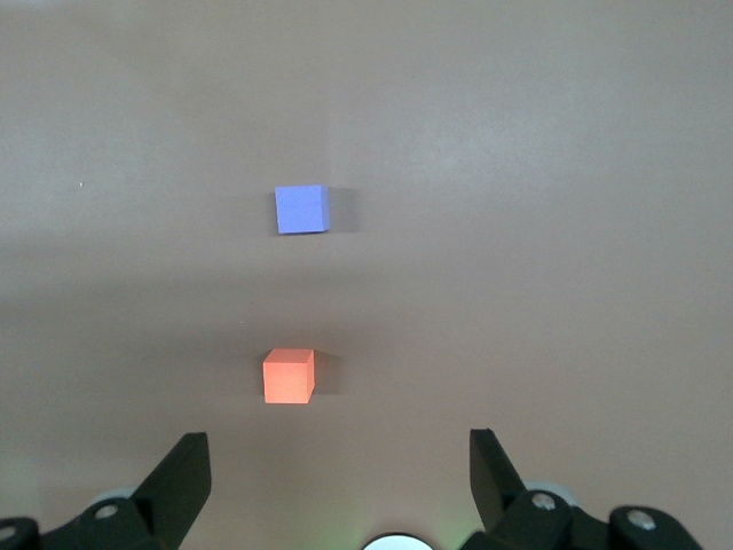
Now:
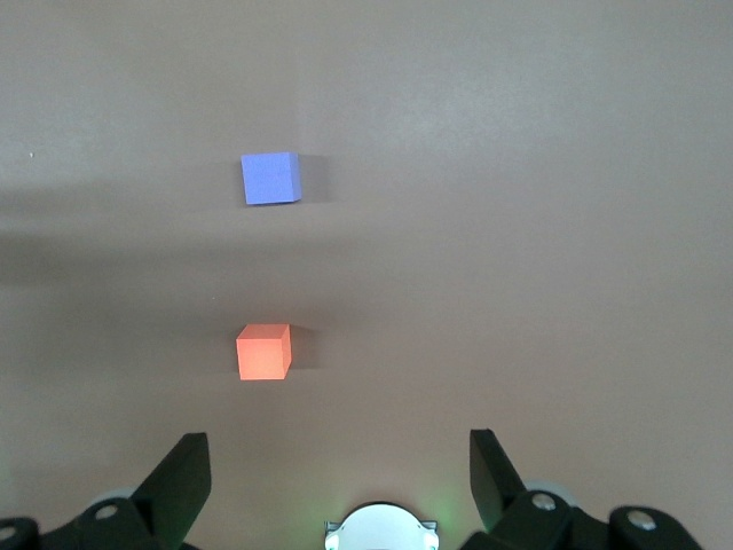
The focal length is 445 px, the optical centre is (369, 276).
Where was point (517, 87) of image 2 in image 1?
[537, 127]
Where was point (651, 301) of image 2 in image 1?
[672, 335]
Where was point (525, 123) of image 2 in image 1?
[545, 160]
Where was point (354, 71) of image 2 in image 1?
[383, 111]
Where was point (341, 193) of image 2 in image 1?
[368, 224]
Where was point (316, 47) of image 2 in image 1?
[348, 89]
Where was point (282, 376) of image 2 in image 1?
[305, 400]
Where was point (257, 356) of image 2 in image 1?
[282, 380]
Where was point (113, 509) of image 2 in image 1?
on the gripper
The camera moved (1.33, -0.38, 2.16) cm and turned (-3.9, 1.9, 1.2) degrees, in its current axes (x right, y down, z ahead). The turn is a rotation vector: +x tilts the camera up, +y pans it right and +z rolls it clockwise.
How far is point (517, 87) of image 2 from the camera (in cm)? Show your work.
Match in image 1: (537, 127)
Lens distortion: small
Corrected for the turn = (537, 127) rotated by (3.9, -1.9, -1.2) degrees = (521, 91)
Parallax in x = 521 - 517 = 4 px, too small to triangulate
Depth ~ 56.7 cm
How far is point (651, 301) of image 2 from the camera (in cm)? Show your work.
Match in image 1: (672, 335)
Lens distortion: small
Corrected for the turn = (672, 335) rotated by (3.9, -1.9, -1.2) degrees = (650, 297)
Parallax in y = 297 - 301 = -4 px, too small to triangulate
Depth ~ 63.0 cm
